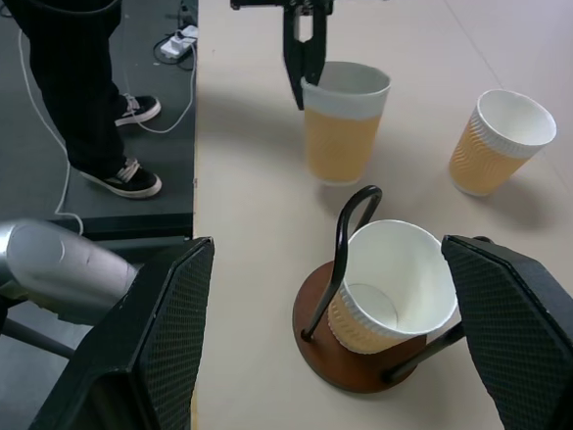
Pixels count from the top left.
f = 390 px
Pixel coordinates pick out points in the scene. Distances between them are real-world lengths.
What is the Euclidean distance between point (479, 228) and point (549, 328)? About 13.7 inches
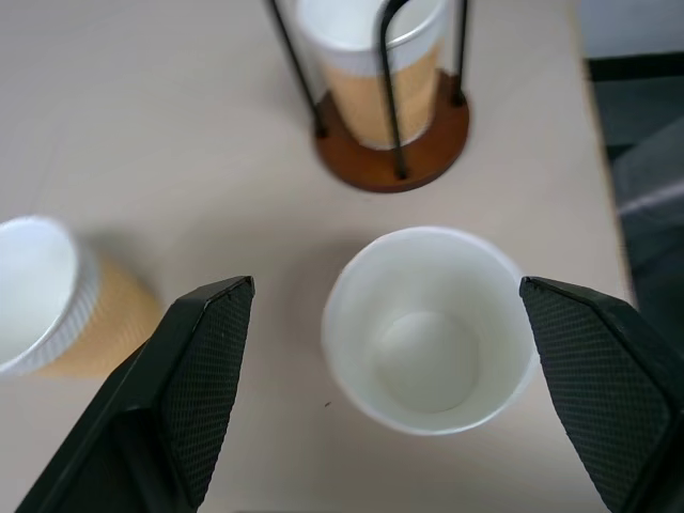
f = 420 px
What is the Euclidean distance between point (98, 262) and point (649, 230)? About 20.9 inches
